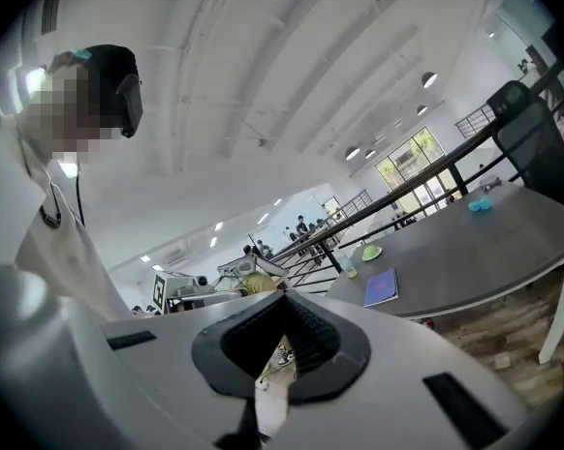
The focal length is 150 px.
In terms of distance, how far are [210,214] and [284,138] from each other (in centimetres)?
291.0

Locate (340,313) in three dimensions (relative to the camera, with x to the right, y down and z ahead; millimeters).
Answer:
(32, 50, 72)

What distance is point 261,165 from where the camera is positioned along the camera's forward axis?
368.5cm

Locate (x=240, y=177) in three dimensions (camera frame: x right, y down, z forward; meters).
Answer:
(-0.954, -1.091, 3.225)

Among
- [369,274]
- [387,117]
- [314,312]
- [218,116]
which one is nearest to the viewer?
[314,312]

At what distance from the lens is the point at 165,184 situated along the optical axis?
224.1 centimetres

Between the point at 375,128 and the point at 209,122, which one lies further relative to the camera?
the point at 375,128

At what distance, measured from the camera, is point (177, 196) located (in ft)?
7.62

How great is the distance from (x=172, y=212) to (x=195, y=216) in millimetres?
395

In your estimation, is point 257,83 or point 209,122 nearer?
point 257,83

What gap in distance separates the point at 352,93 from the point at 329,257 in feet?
14.13

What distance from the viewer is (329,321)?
0.214 feet

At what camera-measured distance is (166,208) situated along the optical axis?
214.8 centimetres

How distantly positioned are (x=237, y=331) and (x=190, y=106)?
8.590ft

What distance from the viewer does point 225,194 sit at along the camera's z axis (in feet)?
9.49

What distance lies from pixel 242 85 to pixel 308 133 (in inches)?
106.56

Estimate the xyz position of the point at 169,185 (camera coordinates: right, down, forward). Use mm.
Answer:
(-2086, -713, 2278)

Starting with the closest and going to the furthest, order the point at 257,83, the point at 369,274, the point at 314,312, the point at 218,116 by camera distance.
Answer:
the point at 314,312
the point at 369,274
the point at 257,83
the point at 218,116

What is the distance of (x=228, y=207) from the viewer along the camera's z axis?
9.274 feet

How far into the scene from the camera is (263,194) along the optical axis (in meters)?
3.41

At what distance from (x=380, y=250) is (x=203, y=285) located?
101.0 centimetres

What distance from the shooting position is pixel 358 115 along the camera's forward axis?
3853mm
